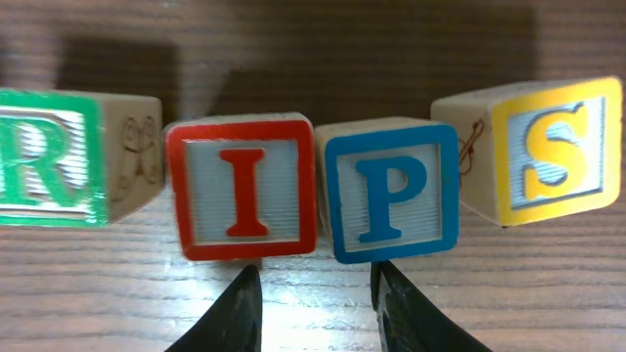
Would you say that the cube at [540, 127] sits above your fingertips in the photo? yes
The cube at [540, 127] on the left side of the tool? no
